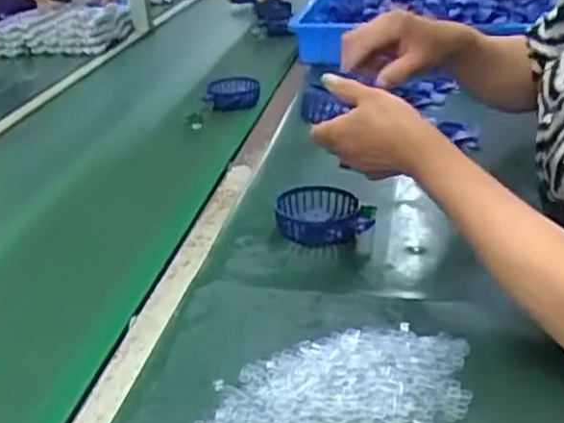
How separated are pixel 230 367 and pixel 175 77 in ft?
3.75

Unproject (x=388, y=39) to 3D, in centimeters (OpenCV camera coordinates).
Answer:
(10.9, -17.6, 73.1)

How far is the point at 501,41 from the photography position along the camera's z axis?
838 mm

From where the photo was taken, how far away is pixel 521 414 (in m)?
0.51

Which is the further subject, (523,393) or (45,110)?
(45,110)

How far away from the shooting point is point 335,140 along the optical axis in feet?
2.21

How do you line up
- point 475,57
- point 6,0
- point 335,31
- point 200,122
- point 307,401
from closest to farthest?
point 307,401 < point 475,57 < point 200,122 < point 335,31 < point 6,0

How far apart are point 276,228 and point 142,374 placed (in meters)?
0.24

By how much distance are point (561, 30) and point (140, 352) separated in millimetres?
568

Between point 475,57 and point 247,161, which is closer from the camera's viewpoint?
point 475,57

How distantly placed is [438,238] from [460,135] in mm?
270

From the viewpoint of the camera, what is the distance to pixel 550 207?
0.77 m

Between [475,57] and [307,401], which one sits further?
[475,57]

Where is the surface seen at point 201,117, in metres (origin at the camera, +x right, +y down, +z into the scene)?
(-0.126, -0.146, 1.094)

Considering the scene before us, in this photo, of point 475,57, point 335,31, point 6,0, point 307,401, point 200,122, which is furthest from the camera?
point 6,0

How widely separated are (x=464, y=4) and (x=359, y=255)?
2.324 ft

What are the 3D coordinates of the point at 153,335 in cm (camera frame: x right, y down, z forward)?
(-10.9, 10.6, 59.6)

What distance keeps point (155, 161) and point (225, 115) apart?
0.15 meters

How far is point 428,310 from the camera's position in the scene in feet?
2.05

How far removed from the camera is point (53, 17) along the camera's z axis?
148.7 centimetres

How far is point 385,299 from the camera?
627 millimetres

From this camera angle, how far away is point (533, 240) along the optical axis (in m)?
0.51

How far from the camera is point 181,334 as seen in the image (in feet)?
1.95
